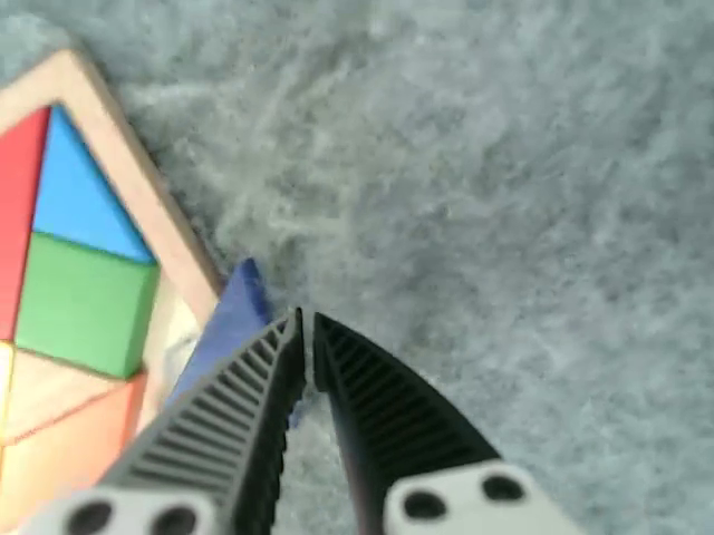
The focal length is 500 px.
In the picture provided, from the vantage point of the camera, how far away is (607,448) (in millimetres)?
142

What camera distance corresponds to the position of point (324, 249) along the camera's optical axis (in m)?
0.140

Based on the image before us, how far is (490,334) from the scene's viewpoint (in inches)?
5.50

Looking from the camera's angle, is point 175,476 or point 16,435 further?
point 16,435

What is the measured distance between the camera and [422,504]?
0.239 ft

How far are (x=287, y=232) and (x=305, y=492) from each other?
3.15 inches

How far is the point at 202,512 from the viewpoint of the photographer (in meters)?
0.069

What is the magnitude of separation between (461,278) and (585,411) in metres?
0.051

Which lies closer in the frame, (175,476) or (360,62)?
(175,476)

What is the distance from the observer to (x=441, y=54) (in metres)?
0.129

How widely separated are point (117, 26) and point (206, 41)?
0.025m

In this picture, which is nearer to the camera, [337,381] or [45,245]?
[337,381]

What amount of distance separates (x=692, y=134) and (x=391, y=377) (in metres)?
0.097

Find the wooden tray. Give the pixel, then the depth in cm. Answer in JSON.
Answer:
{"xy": [141, 184], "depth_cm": 13.5}

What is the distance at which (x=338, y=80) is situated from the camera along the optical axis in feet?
0.435

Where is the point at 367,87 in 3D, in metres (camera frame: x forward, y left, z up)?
(0.132, -0.003, 0.047)

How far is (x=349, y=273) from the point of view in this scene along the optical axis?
0.141m

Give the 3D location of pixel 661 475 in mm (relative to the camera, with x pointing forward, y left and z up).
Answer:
(141, -86, -58)
